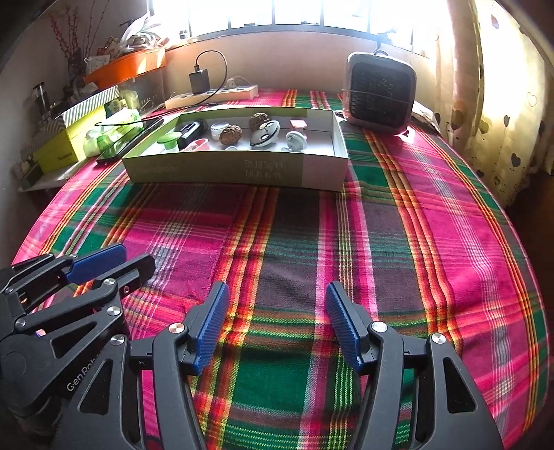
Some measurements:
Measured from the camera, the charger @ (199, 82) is 16.7 inches away.
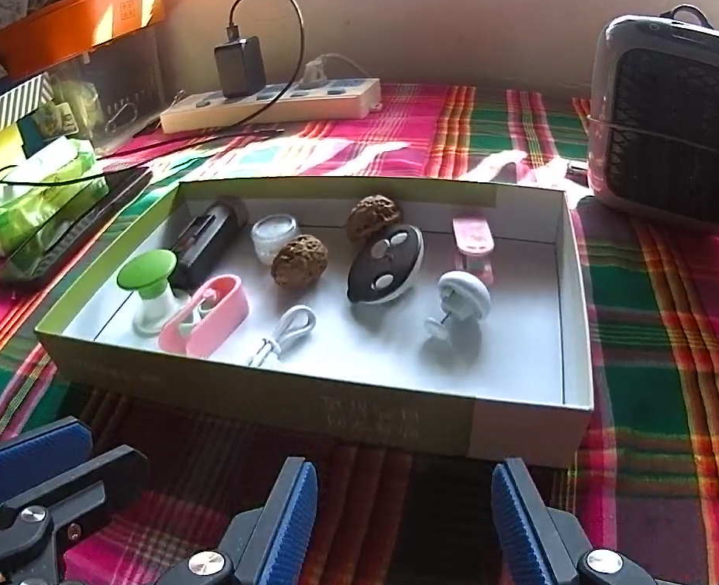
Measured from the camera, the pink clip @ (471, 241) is 8.7 inches away.
